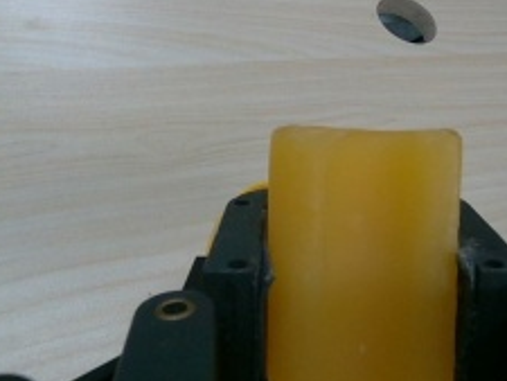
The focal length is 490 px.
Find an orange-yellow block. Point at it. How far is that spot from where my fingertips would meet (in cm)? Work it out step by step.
Where the fingertips would meet: pixel (346, 226), depth ≈ 11.4 cm
Orange-yellow block: pixel (361, 183), depth ≈ 7.3 cm
Ahead = object depth − fingertip depth = 7.3 − 11.4 = -4.1 cm
Right of the fingertips ≈ -0.1 cm
Down from the fingertips ≈ -0.9 cm
Distance = √(ahead² + right² + down²) = √((-4.1)² + (-0.1)² + (-0.9)²) = 4.2 cm
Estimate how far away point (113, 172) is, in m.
0.24
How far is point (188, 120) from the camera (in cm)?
26.3
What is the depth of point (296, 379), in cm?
7.7
